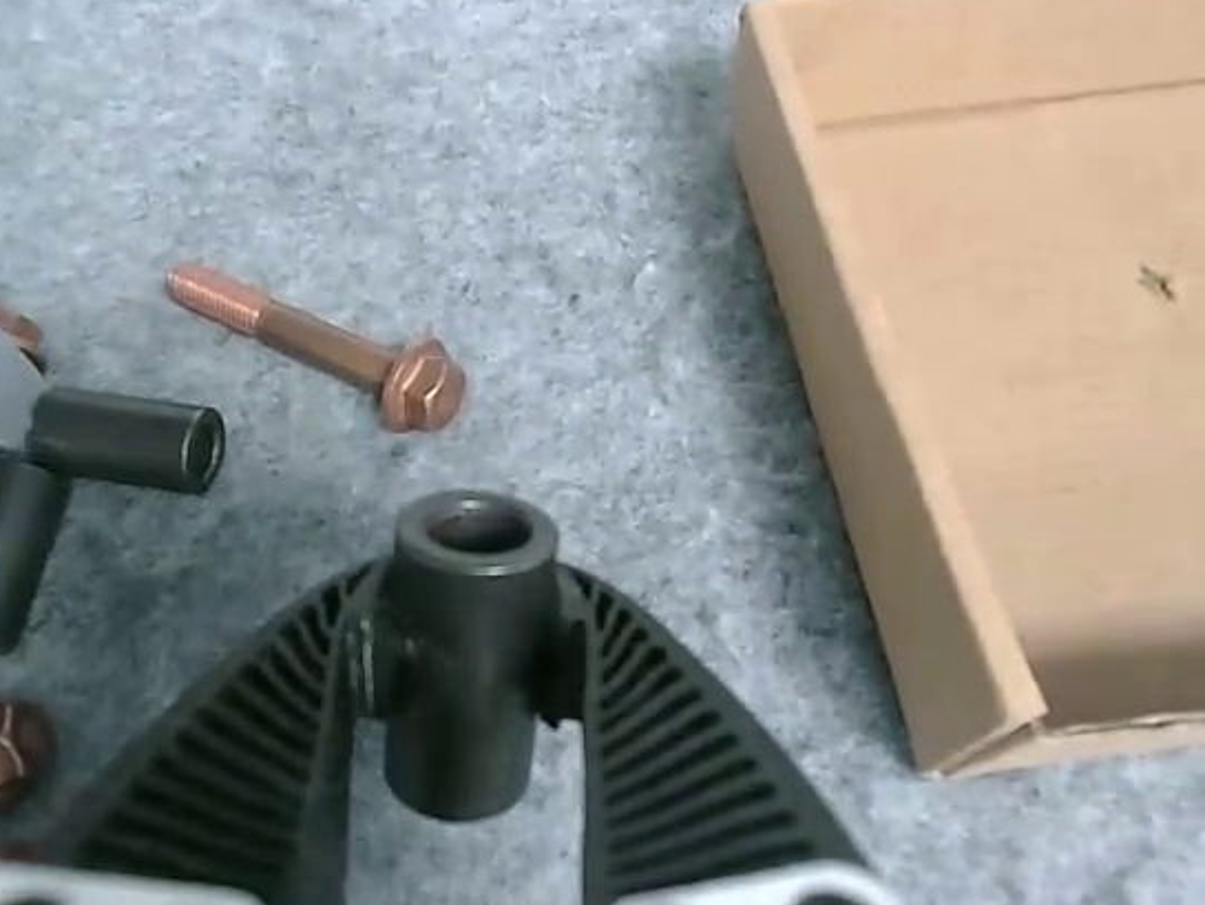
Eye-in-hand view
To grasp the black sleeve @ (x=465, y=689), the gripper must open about 25 mm.
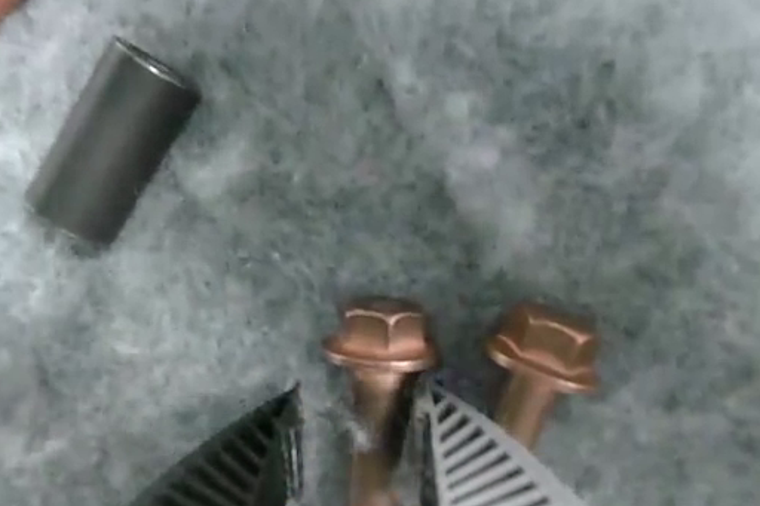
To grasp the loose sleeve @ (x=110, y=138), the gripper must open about 18 mm.
